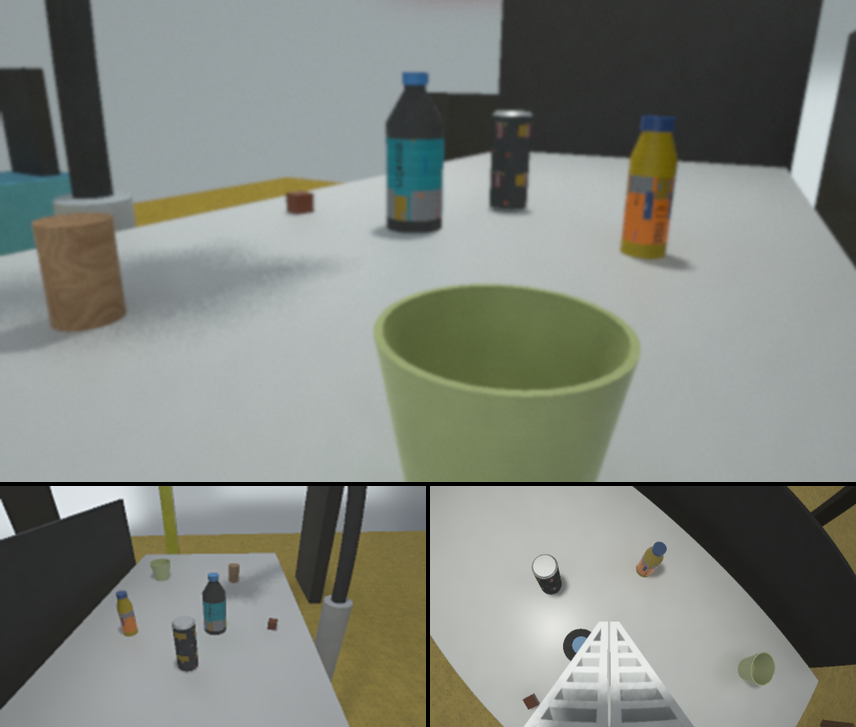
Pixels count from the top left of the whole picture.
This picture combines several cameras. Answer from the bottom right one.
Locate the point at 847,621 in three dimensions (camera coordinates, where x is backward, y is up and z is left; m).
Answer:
(-0.562, -0.063, -0.607)

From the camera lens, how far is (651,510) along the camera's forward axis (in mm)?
688

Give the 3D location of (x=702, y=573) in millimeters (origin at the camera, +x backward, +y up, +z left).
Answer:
(-686, 90, -167)

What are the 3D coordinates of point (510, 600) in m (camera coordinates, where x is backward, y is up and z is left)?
(-0.541, 0.010, 0.319)

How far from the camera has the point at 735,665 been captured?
65.7cm

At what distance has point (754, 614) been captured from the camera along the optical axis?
70.7cm

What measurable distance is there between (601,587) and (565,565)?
0.107 meters

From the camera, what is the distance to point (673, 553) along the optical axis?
675 mm

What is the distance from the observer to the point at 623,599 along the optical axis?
24.15 inches

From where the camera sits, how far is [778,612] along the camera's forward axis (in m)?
0.773

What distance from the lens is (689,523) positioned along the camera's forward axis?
767mm

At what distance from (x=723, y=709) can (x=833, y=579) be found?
44.9 cm

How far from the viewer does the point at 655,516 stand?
2.257ft

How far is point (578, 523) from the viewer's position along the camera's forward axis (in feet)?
2.045
